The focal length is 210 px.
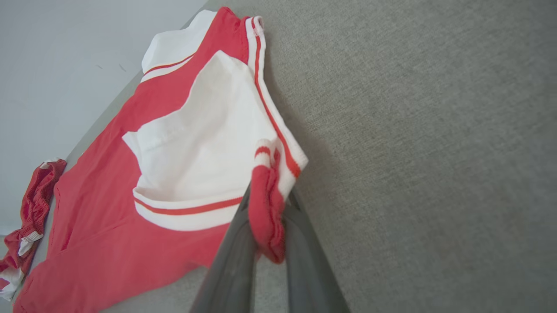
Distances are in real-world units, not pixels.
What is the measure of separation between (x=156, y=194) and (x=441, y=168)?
0.176m

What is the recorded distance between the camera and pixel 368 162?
0.109m

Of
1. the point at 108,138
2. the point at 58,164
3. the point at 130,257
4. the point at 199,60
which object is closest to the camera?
the point at 130,257

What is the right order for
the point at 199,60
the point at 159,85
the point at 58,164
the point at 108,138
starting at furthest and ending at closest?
the point at 58,164
the point at 108,138
the point at 159,85
the point at 199,60

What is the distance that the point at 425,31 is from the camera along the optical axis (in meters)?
0.111

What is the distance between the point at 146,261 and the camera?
0.559ft

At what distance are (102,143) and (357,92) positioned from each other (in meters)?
0.327

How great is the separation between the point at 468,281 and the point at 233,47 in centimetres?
21.4

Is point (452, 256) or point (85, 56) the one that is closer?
point (452, 256)

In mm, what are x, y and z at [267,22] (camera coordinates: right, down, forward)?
(-10, -131, 186)

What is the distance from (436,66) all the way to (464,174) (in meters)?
0.056

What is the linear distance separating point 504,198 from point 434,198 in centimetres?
2.3

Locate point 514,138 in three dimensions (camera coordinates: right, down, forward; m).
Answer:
(0.094, -0.014, 0.081)

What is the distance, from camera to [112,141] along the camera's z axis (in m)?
0.266

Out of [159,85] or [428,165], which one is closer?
[428,165]

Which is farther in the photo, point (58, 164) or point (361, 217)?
point (58, 164)

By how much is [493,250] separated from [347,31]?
13.9 cm

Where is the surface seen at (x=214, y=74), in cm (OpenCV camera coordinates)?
(-4.7, -7.3, 15.8)

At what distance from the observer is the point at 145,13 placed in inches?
16.99

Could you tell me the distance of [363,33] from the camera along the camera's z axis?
13.1 centimetres

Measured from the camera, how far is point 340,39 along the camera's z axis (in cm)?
13.8

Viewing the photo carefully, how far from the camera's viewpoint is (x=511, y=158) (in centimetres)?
8.1

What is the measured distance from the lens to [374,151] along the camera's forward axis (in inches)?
4.28
